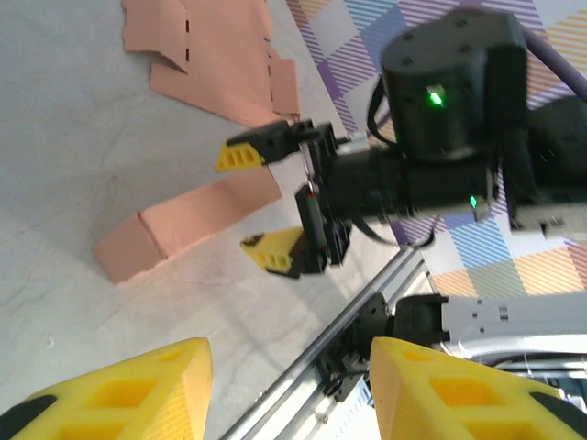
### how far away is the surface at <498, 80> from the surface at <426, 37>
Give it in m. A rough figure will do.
0.04 m

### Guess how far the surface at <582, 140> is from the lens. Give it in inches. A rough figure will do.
8 in

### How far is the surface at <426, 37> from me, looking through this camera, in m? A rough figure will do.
0.19 m

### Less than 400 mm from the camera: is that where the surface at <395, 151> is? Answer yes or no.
yes

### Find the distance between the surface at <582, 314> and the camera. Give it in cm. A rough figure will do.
35 cm

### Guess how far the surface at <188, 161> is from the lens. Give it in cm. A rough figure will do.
43 cm

